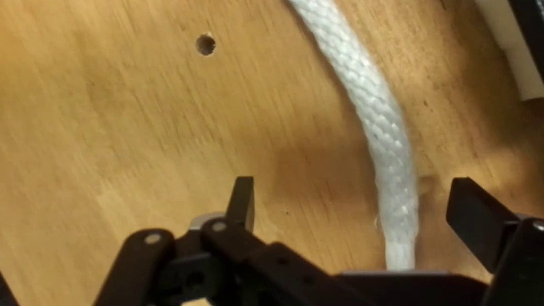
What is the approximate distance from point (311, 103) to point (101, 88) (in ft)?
0.338

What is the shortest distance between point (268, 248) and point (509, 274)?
0.058 meters

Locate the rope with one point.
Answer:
(364,83)

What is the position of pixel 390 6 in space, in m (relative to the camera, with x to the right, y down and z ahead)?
(0.054, -0.067, 0.165)

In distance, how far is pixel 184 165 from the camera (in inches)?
7.26

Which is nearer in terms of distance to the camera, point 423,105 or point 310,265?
point 310,265

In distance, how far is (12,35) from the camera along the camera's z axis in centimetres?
18.2

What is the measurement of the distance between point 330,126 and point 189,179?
0.246 feet

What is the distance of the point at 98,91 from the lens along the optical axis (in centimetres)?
18.3

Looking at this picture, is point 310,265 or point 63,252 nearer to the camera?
point 310,265

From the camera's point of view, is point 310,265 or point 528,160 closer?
point 310,265

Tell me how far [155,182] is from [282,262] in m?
0.115

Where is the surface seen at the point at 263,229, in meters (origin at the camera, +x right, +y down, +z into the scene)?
(-0.004, 0.039, 0.186)

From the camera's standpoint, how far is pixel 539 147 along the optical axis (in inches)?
6.66

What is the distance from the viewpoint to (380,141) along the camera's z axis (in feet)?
0.521

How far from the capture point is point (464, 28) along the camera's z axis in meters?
0.164

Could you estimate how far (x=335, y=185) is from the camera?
0.180 meters

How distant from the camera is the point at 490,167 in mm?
172
